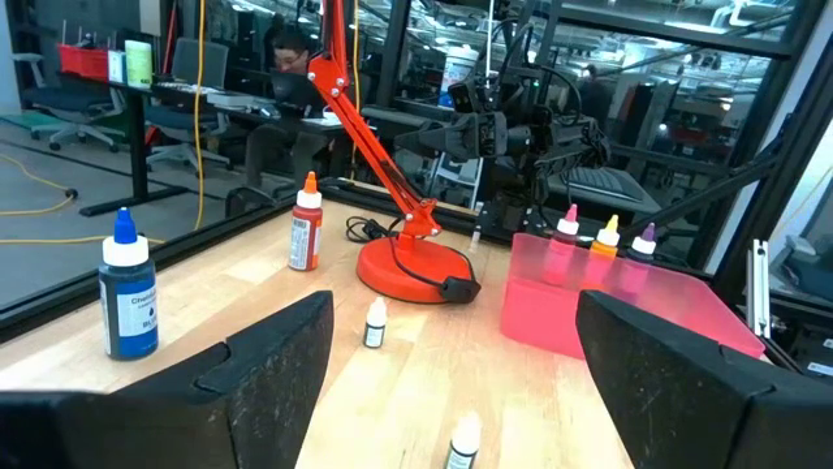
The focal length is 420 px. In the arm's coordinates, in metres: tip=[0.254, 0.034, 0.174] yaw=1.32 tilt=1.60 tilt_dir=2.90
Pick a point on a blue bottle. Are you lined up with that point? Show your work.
Blue bottle: at (128, 287)
Where the gripper would land if lowered vertically: below the picture
Error right in the picture ≈ -0.204 m
Error up in the picture ≈ 0.179 m
Picture right, in the arm's axes = (cos(yaw), sin(yaw)) = (cos(1.32), sin(1.32)) = (0.248, 0.969)
Picture up, in the arm's axes = (-sin(yaw), cos(yaw)) = (-0.969, 0.248)
Move = error right × picture right + error up × picture up = -0.204 × (0.248, 0.969) + 0.179 × (-0.969, 0.248) = (-0.224, -0.153) m
Target = tip + move = (0.254, 0.034) + (-0.224, -0.153) = (0.030, -0.119) m
Length of the move = √((-0.224)² + (-0.153)²) = 0.271 m
Lined up (within 0.02 m)? 0.271 ≥ 0.02, so no
